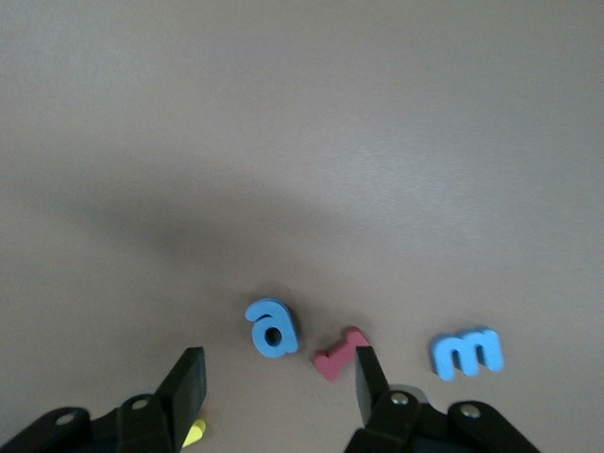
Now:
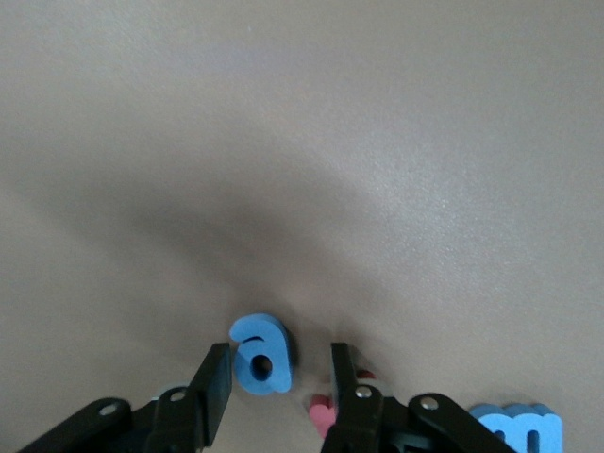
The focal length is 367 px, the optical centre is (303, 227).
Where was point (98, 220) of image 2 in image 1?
[131, 249]
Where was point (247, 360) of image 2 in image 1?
[262, 332]
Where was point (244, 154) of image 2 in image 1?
[232, 181]
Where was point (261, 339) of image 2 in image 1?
[271, 316]
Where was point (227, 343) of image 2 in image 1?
[245, 323]
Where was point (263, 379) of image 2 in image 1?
[276, 345]
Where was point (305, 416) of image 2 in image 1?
[311, 366]
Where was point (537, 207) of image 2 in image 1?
[453, 182]
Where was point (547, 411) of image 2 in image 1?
[486, 329]
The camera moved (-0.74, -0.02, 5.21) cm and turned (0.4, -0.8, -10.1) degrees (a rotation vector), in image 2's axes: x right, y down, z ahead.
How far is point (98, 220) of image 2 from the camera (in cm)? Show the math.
Match in image 1: (131, 249)
Lens distortion: small
Corrected for the turn = (131, 249) rotated by (-0.4, 0.8, 10.1) degrees = (136, 222)
Parallax in x = 136 - 98 = 38 px
Pixels from centre = 136 - 303 = -167 px
Depth = (focal length * move right - pixels from centre * move ahead) / parallax = (367 * (-0.74) - (-167) * 5.21) / 38 = (-271.58 - (-870.07)) / 38 = 598.49 / 38 = 15.7 cm
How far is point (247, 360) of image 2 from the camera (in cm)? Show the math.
Match in image 1: (262, 332)
Lens distortion: small
Corrected for the turn = (262, 332) rotated by (-0.4, 0.8, 10.1) degrees = (249, 326)
Parallax in y = 326 - 360 = -34 px
Pixels from centre = 326 - 227 = 99 px
Depth = (focal length * move down - pixels from centre * move ahead) / parallax = (367 * (-0.02) - 99 * 5.21) / (-34) = (-7.34 - 515.79) / (-34) = -523.13 / (-34) = 15.4 cm
